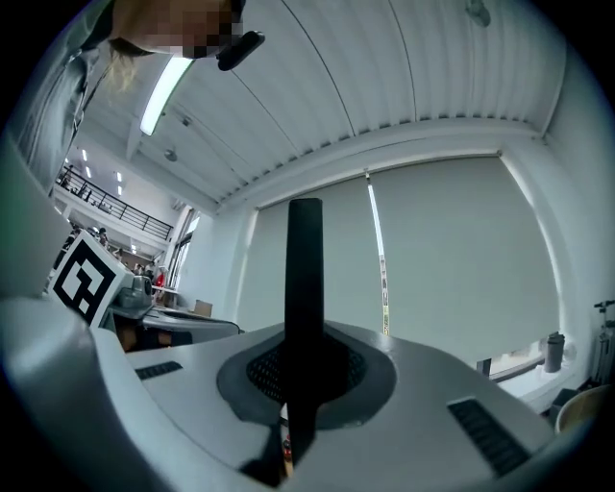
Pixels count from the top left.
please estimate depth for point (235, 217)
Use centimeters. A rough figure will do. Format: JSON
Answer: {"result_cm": 236}
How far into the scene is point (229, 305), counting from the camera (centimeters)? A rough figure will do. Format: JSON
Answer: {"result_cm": 177}
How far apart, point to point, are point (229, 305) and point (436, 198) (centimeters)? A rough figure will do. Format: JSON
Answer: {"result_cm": 276}
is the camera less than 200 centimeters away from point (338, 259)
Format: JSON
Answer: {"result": true}
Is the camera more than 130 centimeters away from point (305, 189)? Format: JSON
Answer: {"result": true}
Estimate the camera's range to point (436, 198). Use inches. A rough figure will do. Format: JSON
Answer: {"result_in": 44}
